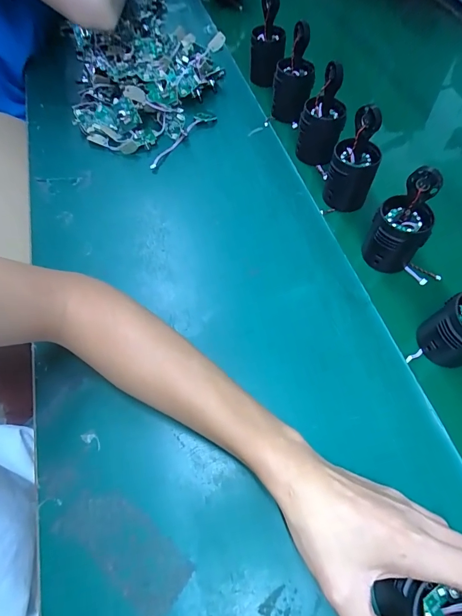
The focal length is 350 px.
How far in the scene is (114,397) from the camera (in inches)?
12.70

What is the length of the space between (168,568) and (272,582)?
7.8 centimetres

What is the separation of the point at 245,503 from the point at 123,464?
0.108m

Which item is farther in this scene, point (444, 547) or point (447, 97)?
point (447, 97)

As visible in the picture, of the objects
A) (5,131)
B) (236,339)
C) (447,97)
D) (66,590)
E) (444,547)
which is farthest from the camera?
(447,97)

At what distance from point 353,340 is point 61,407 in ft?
0.937

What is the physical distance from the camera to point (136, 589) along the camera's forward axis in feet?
0.845

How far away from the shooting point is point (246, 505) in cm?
28.5

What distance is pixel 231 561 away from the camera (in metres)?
0.267

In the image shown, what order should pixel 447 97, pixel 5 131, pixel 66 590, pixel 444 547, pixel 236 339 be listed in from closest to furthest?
pixel 444 547, pixel 66 590, pixel 236 339, pixel 5 131, pixel 447 97

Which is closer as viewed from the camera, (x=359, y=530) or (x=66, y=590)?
(x=359, y=530)

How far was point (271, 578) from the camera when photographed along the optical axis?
261mm

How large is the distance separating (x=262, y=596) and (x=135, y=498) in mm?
118

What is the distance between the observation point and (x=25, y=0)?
49.8cm

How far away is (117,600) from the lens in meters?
0.254

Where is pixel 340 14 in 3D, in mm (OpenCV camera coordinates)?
(312, -837, 1001)

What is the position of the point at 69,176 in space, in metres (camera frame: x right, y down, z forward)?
(-0.211, -0.172, 0.460)

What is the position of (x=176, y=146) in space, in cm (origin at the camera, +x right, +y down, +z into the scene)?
(-7.7, -22.8, 49.6)

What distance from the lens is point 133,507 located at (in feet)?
0.930

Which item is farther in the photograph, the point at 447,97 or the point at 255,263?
the point at 447,97

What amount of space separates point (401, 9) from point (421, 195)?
870 millimetres

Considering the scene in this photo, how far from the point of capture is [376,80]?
3.294 feet

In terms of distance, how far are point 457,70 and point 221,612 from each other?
1.076 m
